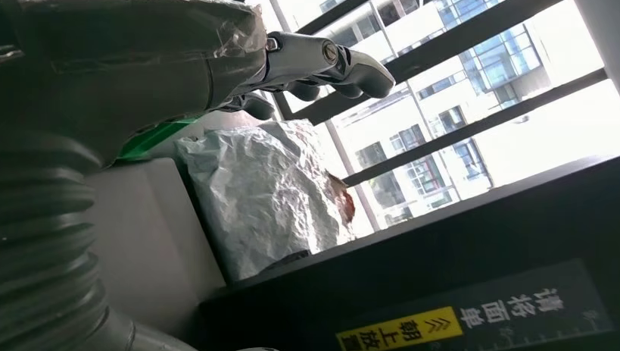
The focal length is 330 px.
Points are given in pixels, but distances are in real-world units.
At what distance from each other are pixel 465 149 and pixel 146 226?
2661 millimetres

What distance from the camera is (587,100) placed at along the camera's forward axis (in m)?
2.209

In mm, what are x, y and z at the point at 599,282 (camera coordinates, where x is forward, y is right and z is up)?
(199, 181, -67)

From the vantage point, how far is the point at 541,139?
2.339 meters

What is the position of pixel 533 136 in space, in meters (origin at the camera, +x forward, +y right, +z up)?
(2.359, 1.645, 0.290)

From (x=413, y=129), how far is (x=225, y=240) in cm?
253.3

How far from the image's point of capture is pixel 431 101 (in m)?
2.585

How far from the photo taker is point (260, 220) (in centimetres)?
39.1

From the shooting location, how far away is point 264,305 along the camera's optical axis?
279mm

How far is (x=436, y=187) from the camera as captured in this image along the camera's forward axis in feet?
8.755

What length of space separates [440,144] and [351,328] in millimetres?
2580

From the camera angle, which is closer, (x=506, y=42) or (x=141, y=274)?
(x=141, y=274)

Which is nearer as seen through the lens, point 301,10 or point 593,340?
point 593,340

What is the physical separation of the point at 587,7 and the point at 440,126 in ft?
3.764

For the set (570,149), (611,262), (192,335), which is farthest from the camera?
(570,149)

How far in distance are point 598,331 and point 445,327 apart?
0.297ft

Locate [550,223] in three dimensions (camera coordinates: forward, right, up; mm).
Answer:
(204, 154, -31)

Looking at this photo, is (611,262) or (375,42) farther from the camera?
(375,42)

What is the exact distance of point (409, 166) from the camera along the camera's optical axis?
273.4 cm

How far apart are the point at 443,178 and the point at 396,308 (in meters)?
2.608

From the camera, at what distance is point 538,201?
20.6cm

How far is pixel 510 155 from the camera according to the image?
2430 millimetres

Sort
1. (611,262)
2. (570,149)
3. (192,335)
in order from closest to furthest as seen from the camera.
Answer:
(611,262)
(192,335)
(570,149)
